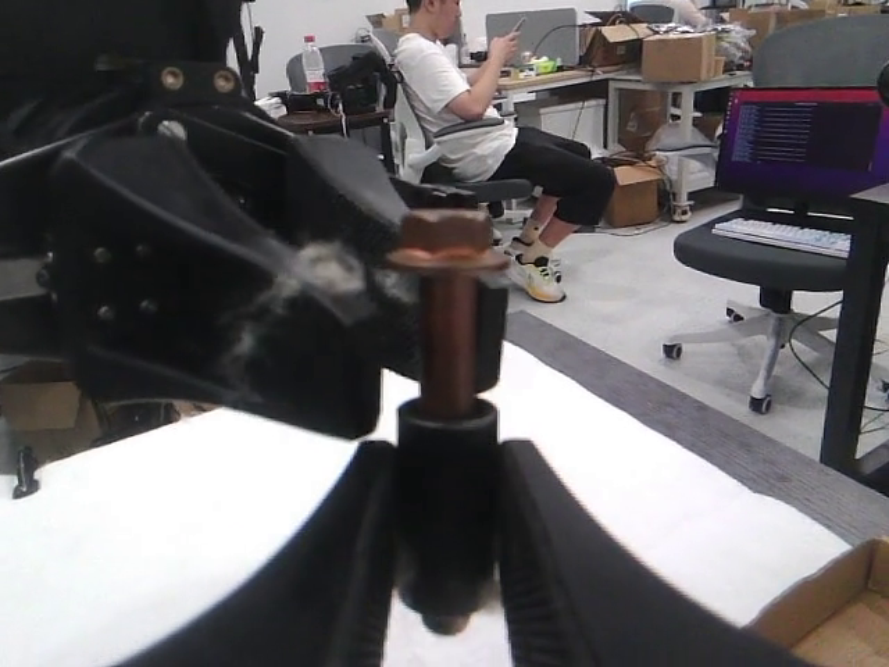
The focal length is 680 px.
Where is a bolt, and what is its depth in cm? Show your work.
Pixel: (446, 243)
Endpoints: (438, 210), (474, 383)
Apparent size = sqrt((474 - 438)**2 + (383 - 210)**2) = 177 px
Physical size ~ 2.8 cm
Distance from the camera = focal length * physical size / apparent size = 680 * 2.8 / 177 = 10.8 cm
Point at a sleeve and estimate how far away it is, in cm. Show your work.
Pixel: (436, 82)
Endpoints: (406, 46), (452, 100)
Apparent size = sqrt((452 - 406)**2 + (100 - 46)**2) = 71 px
Physical size ~ 24.3 cm
Distance from the camera = focal length * physical size / apparent size = 680 * 24.3 / 71 = 232.7 cm
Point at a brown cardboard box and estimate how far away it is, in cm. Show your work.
Pixel: (684, 59)
Endpoints: (642, 57), (714, 57)
Apparent size = 714 - 642 = 72 px
Physical size ~ 32.2 cm
Distance from the camera = focal length * physical size / apparent size = 680 * 32.2 / 72 = 304.1 cm
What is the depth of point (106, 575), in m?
0.527
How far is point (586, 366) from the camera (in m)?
0.765
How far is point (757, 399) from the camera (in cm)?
186.5
